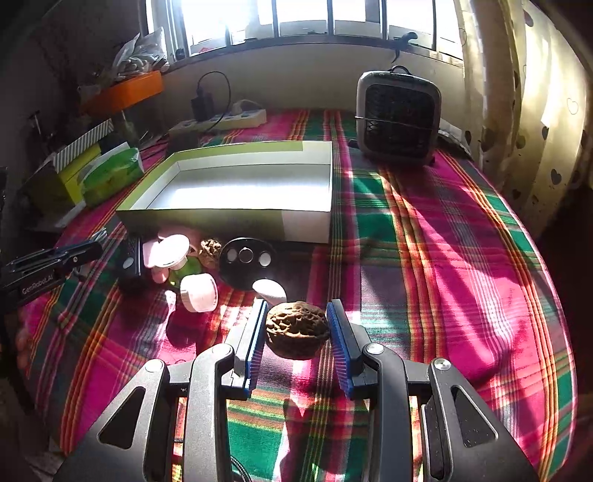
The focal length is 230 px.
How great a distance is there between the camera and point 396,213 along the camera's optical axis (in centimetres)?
21.7

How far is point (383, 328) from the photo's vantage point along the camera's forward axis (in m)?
0.141

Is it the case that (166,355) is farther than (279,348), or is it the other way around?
(166,355)

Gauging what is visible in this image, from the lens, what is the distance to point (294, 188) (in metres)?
0.255

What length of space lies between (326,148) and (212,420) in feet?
0.965

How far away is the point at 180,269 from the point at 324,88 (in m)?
0.566

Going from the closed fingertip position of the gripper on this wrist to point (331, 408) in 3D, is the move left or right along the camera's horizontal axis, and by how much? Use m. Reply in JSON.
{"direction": "right", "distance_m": 0.020}

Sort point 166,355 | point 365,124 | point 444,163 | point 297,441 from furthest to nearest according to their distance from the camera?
point 444,163 → point 365,124 → point 166,355 → point 297,441

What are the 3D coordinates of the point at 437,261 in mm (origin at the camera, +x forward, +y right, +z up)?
(174, 126, -11)

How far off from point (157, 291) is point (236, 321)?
0.083 metres

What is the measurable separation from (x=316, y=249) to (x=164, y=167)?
0.259 m

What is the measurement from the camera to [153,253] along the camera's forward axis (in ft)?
0.563

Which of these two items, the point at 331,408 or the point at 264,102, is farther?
the point at 264,102

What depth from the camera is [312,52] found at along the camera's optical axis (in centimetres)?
41.7

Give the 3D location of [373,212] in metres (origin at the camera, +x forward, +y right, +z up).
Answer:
(0.220, 0.080, 0.036)

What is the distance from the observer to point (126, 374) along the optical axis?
119mm

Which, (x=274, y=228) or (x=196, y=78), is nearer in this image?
(x=274, y=228)

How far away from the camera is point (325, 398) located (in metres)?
0.113

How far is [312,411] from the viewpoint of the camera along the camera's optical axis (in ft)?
0.357

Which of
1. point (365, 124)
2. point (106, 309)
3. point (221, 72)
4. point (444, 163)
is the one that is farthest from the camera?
point (221, 72)

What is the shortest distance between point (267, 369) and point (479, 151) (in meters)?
0.513

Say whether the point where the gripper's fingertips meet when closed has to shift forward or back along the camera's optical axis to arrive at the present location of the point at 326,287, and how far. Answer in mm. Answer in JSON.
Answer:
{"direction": "forward", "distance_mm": 39}

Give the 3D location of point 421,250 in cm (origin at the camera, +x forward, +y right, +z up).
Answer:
(18.5, 11.5, -0.1)

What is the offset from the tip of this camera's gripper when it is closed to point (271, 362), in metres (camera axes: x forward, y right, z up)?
(0.002, -0.016, -0.035)

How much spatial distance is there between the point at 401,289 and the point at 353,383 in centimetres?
11.6

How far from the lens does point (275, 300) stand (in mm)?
144

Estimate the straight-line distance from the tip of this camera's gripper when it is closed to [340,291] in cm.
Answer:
4.8
